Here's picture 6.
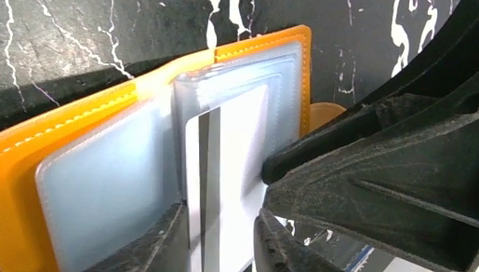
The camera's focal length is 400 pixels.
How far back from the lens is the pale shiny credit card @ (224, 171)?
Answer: ~15.5 centimetres
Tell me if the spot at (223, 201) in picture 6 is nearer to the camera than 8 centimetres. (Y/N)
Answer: N
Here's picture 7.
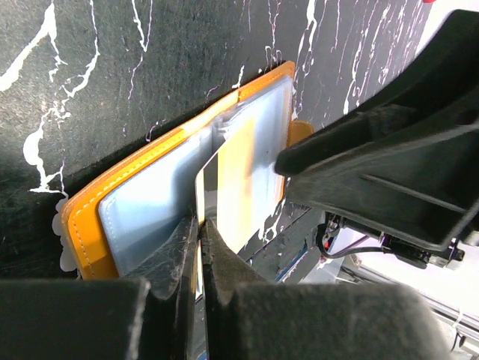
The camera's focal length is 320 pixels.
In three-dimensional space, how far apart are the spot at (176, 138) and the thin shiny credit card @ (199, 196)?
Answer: ~2.9 centimetres
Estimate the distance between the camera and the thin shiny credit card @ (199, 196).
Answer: ~14.0 centimetres
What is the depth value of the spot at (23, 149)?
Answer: ~7.9 centimetres
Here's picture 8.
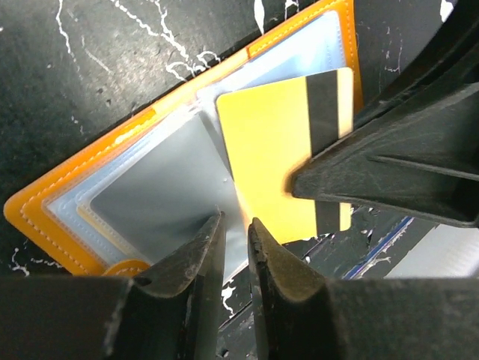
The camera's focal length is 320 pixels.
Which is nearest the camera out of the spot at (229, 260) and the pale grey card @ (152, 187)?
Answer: the pale grey card @ (152, 187)
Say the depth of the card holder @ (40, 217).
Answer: ~10.4 centimetres
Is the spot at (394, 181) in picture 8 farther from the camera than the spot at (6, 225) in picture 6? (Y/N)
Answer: Y
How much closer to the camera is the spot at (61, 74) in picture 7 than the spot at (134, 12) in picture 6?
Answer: 4.9 centimetres
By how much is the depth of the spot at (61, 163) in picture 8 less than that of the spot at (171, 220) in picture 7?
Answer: 2.7 centimetres
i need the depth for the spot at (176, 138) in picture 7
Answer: ~12.5 centimetres
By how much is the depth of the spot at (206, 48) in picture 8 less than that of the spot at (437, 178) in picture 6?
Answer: 2.4 centimetres
